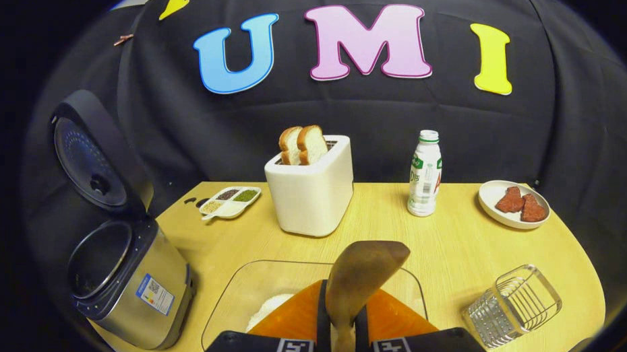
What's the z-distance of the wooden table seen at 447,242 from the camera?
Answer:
Roughly 0.340 m.
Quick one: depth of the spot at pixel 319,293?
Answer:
Roughly 0.113 m.
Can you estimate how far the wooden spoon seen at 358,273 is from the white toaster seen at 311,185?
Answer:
Roughly 0.290 m.
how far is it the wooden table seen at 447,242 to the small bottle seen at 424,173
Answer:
Roughly 0.165 m.
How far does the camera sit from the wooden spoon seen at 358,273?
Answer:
Roughly 0.083 m.
